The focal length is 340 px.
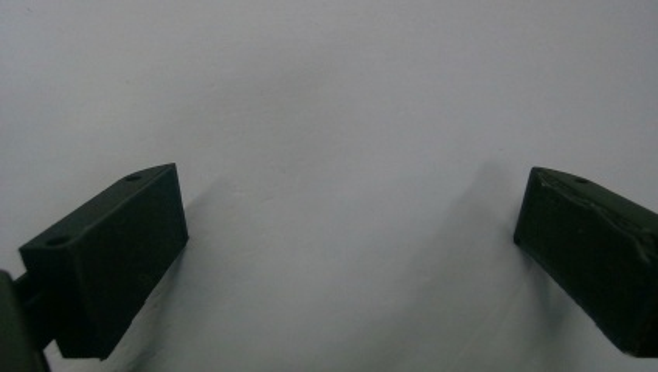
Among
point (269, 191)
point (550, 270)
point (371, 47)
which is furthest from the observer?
point (371, 47)

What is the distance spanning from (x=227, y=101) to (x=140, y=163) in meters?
0.033

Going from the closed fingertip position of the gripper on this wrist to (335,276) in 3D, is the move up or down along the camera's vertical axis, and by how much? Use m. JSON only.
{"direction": "down", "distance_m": 0.018}

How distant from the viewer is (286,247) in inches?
3.66

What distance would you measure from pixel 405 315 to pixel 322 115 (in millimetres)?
65

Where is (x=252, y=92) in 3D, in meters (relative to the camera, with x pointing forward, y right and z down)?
(0.114, -0.025, -0.032)

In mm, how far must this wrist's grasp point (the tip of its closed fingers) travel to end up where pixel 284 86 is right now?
48

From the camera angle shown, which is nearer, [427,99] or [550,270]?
[550,270]

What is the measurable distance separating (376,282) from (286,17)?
4.04 inches

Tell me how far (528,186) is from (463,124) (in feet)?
0.122

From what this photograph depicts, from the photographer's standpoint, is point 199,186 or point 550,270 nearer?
point 550,270

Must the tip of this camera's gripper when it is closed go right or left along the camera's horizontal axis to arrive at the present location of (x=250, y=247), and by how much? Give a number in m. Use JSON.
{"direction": "left", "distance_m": 0.032}

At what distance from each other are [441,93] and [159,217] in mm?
95

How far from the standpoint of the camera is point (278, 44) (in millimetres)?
123

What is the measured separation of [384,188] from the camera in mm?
100

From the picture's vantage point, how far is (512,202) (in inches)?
3.90

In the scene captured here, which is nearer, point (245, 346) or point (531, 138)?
point (245, 346)

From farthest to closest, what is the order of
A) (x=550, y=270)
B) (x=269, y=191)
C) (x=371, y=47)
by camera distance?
(x=371, y=47) > (x=269, y=191) > (x=550, y=270)

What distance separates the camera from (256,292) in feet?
0.289

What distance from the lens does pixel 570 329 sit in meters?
0.085

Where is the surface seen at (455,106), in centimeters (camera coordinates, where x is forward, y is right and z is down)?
(11.3, 4.3, -2.7)

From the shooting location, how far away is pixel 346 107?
11.2cm

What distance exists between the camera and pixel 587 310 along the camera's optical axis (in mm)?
65

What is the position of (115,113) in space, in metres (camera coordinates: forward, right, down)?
(0.110, -0.070, -0.024)

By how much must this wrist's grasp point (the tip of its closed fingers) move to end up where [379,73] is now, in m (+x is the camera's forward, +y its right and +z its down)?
(0.006, 0.008, -0.046)

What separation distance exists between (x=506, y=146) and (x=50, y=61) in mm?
159

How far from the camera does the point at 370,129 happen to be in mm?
109
